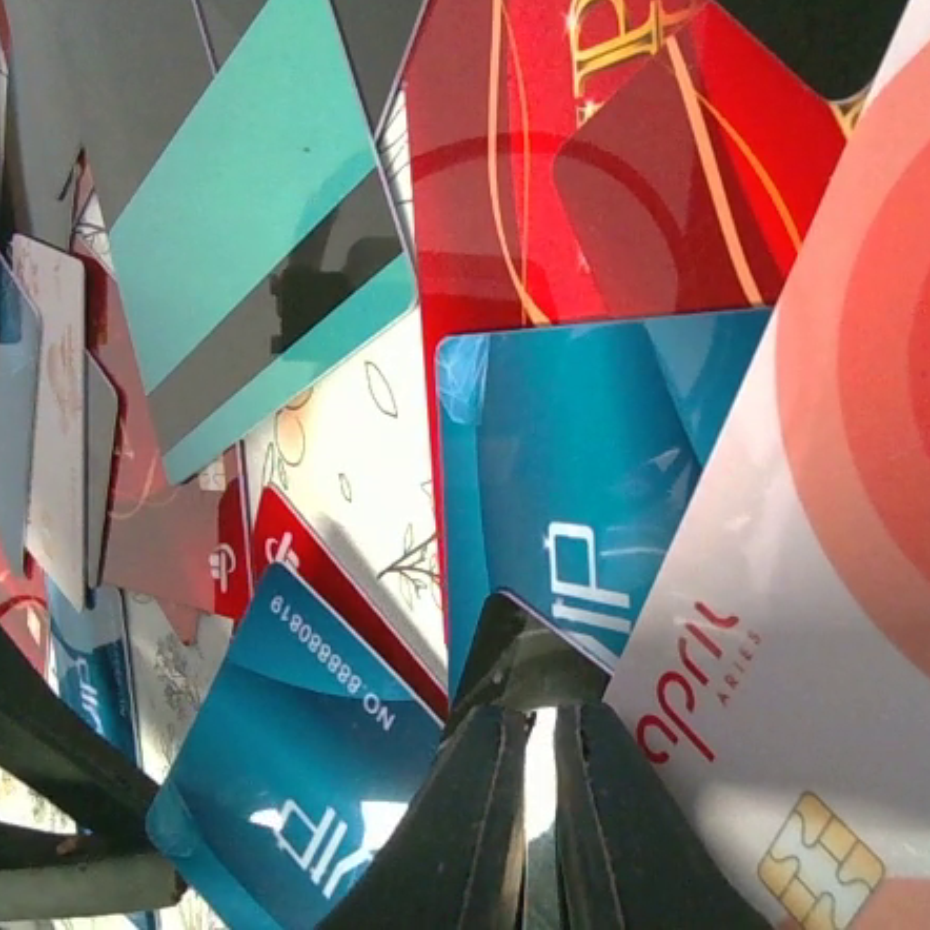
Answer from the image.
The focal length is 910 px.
If a flash went off at the camera, which object would its light reach first, the teal card at <255, 240> or the blue VIP card at <585, 409>?

the blue VIP card

Which direction, left or right from the camera's perspective, does the blue VIP card at <585, 409> travel if someone pushes it directly toward the red card at <287, 541>?

left

A shout from the camera bounces off each object. Which of the blue VIP card at <585, 409> or the red card at <287, 541> sends its echo back quicker?

the blue VIP card

In a pixel editor, which arrow, right or left, would you hold to drag a marker placed on the teal card at <255, 240> over to the blue VIP card at <585, 409>?

right

Shifting the gripper to the camera's left: is that moving closer to the red card at <287, 541>?

yes

Turning the camera which way, right or left, would succeed in moving the teal card at <255, 240> toward the centre of the frame?

left

